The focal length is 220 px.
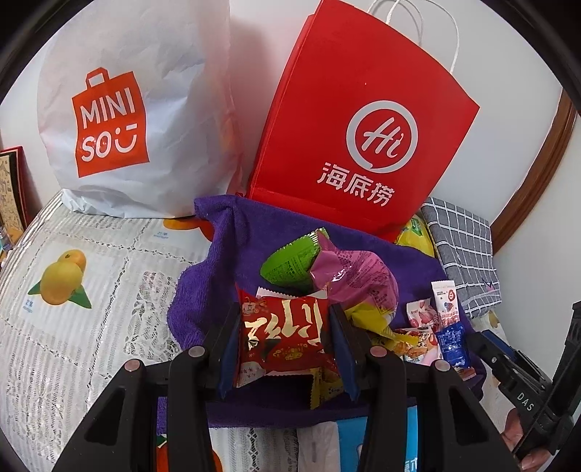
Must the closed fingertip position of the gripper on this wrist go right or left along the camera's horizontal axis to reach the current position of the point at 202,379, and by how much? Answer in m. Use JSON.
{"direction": "left", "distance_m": 0.029}

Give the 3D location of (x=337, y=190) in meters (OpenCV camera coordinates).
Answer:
(0.058, -0.070, 0.243)

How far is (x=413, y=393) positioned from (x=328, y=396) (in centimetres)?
8.9

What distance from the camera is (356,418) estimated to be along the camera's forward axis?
97mm

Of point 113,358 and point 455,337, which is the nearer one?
point 113,358

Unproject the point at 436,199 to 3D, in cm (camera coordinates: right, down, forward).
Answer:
(29.0, -10.1, 35.3)

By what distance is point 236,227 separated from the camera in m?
0.222

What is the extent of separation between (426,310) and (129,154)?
14.37 inches

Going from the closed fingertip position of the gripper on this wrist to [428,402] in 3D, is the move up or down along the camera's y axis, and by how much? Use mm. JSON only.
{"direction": "down", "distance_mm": 18}

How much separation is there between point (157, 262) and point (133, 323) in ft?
0.212

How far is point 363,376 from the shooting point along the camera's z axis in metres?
0.068

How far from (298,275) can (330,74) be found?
0.598 feet

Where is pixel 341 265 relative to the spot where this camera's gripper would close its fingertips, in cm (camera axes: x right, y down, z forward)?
(3.9, -2.5, 2.6)

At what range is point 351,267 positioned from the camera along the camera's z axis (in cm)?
15.8

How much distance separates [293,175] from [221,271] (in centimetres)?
12.6

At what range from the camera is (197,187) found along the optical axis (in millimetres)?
208

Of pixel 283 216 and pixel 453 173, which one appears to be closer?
pixel 283 216

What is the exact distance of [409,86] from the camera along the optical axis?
14.9cm

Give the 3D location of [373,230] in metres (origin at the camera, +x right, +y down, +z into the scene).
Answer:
(0.118, -0.030, 0.287)

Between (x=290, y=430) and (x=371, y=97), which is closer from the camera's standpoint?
(x=290, y=430)

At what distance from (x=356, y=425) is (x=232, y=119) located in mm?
282

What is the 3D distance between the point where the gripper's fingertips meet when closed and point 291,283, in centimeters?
6.4

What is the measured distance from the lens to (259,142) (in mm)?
279

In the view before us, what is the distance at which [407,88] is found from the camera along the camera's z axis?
5.94 inches

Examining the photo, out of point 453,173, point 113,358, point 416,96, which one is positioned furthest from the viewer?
point 453,173

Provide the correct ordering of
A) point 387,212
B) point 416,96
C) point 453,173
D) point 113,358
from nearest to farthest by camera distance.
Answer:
point 113,358
point 416,96
point 387,212
point 453,173

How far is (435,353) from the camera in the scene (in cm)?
15.1
